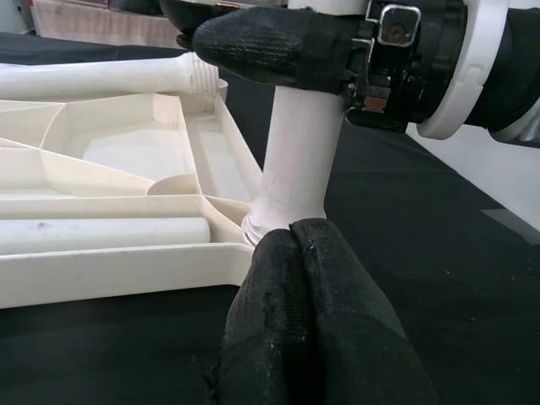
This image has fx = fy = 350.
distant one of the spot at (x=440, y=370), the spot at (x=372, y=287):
the spot at (x=440, y=370)
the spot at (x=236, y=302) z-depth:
0.074 metres
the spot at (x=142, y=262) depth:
0.171 metres
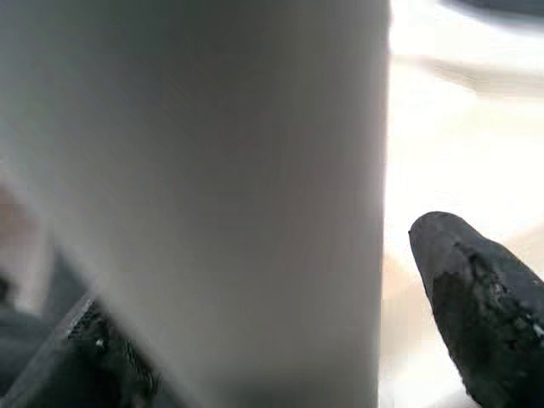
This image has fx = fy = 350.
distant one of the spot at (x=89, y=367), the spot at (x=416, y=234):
the spot at (x=416, y=234)
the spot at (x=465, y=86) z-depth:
0.255 metres
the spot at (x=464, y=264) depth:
0.070 metres
